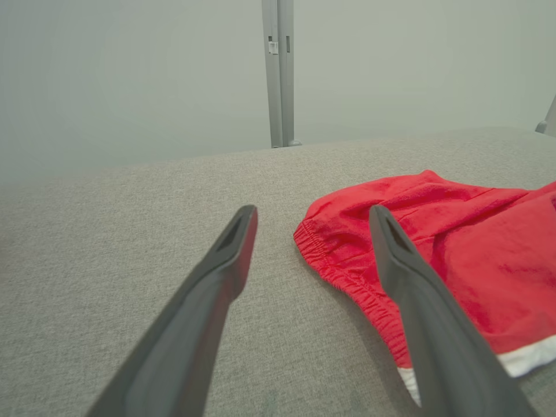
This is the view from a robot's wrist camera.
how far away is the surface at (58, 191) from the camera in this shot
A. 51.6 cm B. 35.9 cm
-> B.
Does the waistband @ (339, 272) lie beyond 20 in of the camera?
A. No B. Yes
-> A.
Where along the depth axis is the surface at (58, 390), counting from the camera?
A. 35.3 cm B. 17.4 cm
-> B.
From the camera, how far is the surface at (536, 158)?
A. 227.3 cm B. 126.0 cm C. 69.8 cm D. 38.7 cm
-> D.
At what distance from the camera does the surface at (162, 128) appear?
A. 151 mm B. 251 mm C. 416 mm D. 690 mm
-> D.
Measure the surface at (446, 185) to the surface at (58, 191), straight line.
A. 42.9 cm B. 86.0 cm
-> A.
